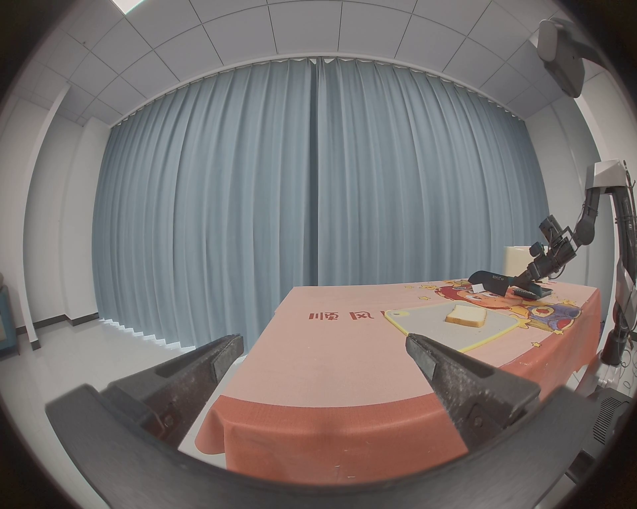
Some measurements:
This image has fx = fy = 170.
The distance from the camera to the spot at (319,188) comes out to 113.7 cm.
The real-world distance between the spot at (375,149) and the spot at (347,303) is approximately 121.2 cm.
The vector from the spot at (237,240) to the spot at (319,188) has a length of 70.7 cm.
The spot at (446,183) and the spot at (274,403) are 167.8 cm apart.
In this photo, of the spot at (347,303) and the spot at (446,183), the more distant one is the spot at (446,183).
